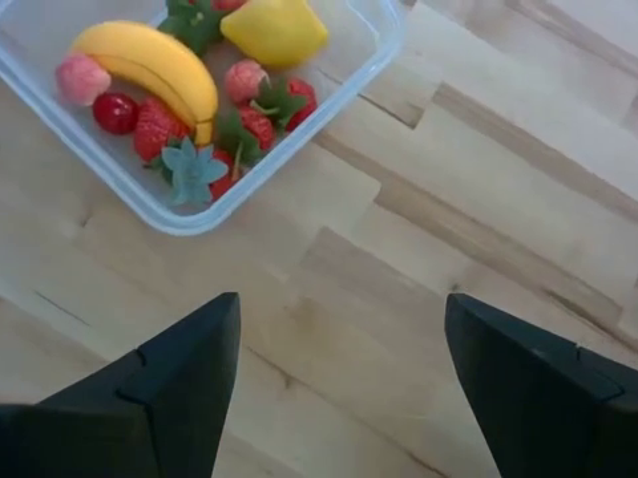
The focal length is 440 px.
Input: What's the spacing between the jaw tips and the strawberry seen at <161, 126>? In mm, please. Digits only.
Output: 179
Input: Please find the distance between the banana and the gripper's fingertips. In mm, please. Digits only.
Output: 205
